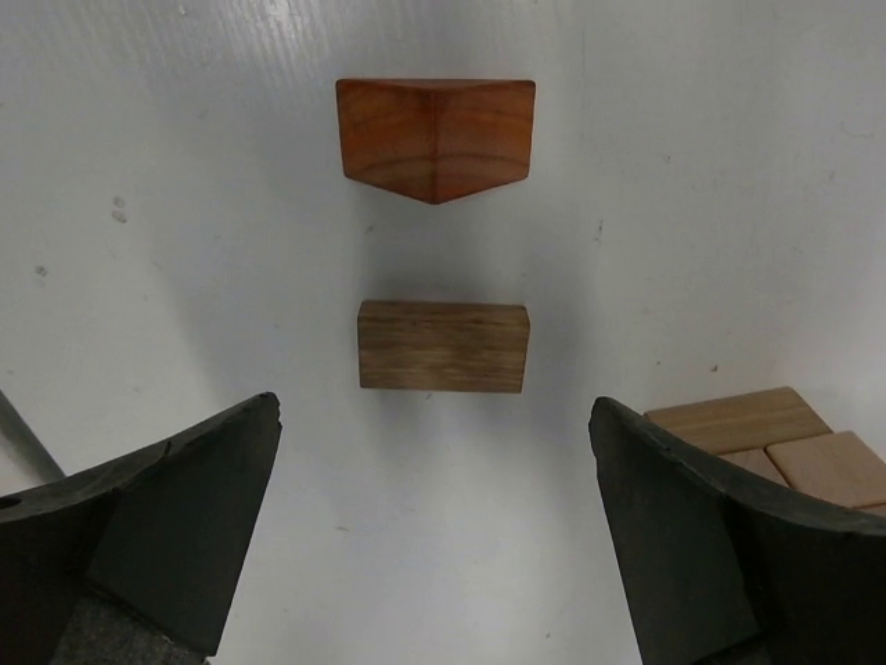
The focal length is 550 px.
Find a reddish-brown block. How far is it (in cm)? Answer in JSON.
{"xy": [436, 139], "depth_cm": 14.3}
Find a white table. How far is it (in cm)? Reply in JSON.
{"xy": [168, 166], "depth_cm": 17.2}
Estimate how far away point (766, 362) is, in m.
0.21
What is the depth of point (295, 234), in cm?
18.4
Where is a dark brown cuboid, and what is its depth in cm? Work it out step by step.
Position in the image: (443, 348)
Endpoints: (358, 343), (526, 350)
Size in the image = √((526 - 358)² + (350 - 343)²) = 168 px
Real size ≈ 5.9 cm
Distance = focal length × real size / size in the image = 550 × 5.9 / 168 = 19.3 cm
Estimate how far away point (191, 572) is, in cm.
10.1
